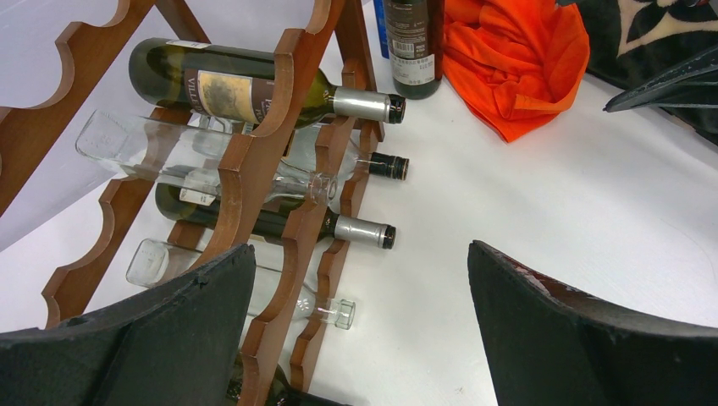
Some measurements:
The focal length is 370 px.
Which way must the camera pan, right or left, for the wine rack at (91, 44) to leave the frame without ever passing the middle?
Options: left | right
right
Which side of the image has the wine rack at (91, 44) in it, left or right?
Options: right | left
left
